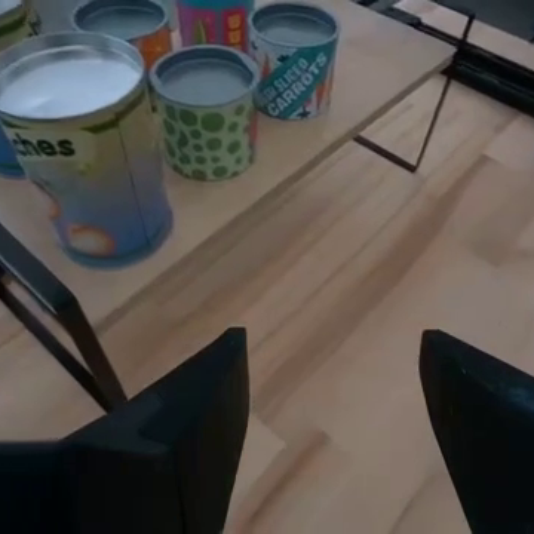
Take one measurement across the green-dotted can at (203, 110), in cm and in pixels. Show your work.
True size ~ 8.1 cm
Edge pixels: (203, 46), (203, 180)
Size in pixels = 180 - 46 = 134 px
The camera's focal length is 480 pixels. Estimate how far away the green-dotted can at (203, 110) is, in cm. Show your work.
Depth = focal length * true size / size in pixels = 480 * 8.1 / 134 = 29.0 cm
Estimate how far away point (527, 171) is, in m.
0.571
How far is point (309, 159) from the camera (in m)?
0.331
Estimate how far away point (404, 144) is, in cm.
58.5
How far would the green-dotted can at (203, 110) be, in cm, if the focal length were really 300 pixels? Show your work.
Depth = focal length * true size / size in pixels = 300 * 8.1 / 134 = 18.1 cm
